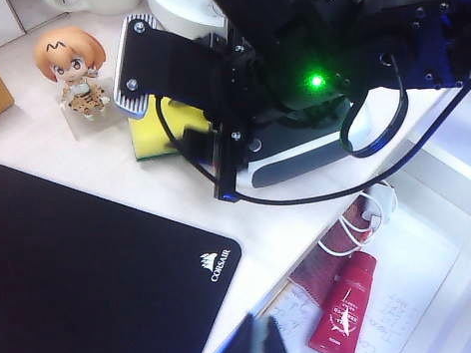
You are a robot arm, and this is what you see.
Measured sideways from the fingers, the position of the red tube at pixel (333, 339) is 40 mm right.
Measured against the claw, the small orange-haired figurine at pixel (68, 55) lies left.
The forward distance from the fingertips along the approach axis to the small orange-haired figurine at pixel (68, 55) is 321 mm.
From the lens, the red tube at pixel (333, 339) is about 504 mm away.
